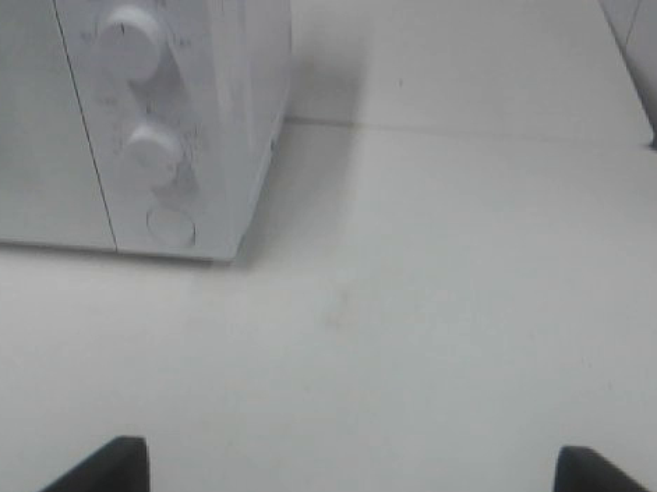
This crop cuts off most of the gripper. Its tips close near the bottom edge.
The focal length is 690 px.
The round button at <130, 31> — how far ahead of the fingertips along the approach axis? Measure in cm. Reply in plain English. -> The fingertips would draw level with the round button at <130, 31> after a forward move of 34 centimetres.
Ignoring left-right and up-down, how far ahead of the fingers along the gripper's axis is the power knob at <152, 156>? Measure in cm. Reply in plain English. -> Ignoring sideways offset, the power knob at <152, 156> is ahead of the fingertips along the approach axis by 37 centimetres.
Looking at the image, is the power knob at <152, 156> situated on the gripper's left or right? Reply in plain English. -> Relative to the gripper, the power knob at <152, 156> is on the left.
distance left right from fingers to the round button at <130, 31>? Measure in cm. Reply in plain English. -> The lateral move that lines the hand up with the round button at <130, 31> is 13 centimetres to the left.
